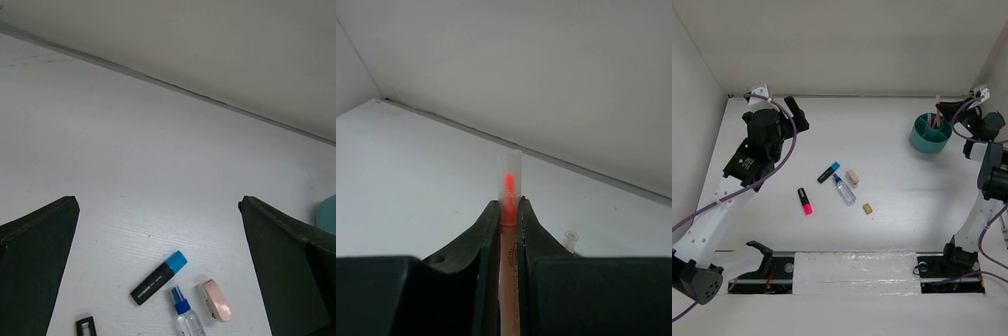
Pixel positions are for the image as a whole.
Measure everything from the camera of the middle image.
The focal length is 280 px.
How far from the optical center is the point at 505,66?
0.449 meters

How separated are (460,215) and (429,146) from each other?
23.8cm

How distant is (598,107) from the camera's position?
36.8cm

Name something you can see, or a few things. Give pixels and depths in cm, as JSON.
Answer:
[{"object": "thin pink-orange pencil", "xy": [509, 183], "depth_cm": 14.1}]

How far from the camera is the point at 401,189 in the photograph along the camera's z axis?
20.19 inches

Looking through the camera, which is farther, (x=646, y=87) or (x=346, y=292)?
(x=646, y=87)

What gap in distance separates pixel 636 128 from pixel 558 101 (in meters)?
0.122

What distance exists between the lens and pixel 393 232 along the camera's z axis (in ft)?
1.418

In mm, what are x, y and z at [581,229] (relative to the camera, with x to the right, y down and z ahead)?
(102, 80, 355)

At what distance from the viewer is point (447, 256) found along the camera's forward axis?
0.250 ft

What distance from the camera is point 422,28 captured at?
21.68 inches

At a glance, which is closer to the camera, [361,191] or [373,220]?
[373,220]

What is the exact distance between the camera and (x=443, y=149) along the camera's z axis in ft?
1.922

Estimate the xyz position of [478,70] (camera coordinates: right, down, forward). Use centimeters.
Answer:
(-4.6, -17.6, 50.7)

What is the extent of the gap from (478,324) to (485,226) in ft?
0.144

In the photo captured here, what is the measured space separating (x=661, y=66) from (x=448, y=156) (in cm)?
40.2

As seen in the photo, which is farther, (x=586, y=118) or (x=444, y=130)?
(x=444, y=130)

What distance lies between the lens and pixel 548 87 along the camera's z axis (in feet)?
1.350
